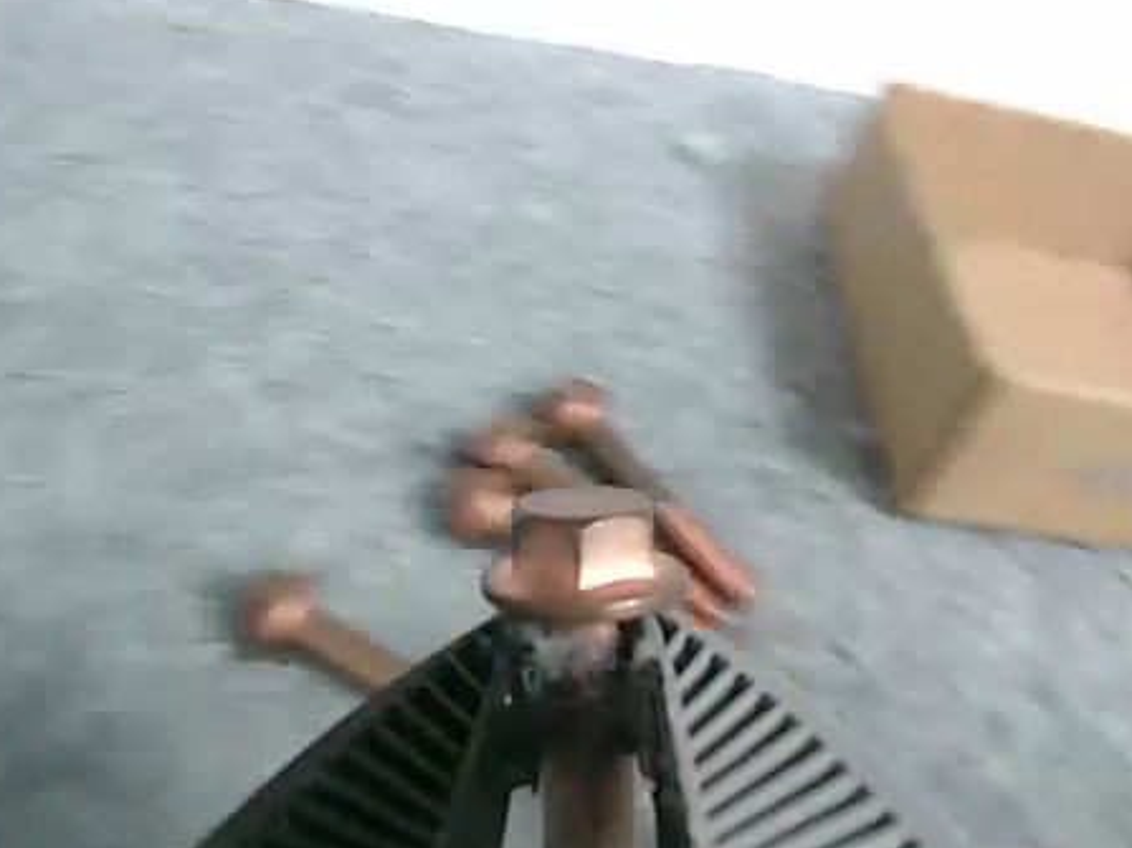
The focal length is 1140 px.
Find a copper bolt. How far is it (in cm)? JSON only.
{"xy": [284, 613], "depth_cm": 23.4}
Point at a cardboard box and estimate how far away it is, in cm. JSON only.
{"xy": [1123, 348], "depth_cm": 41.8}
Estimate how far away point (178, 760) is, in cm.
21.6
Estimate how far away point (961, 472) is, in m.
0.295
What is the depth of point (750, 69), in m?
0.489
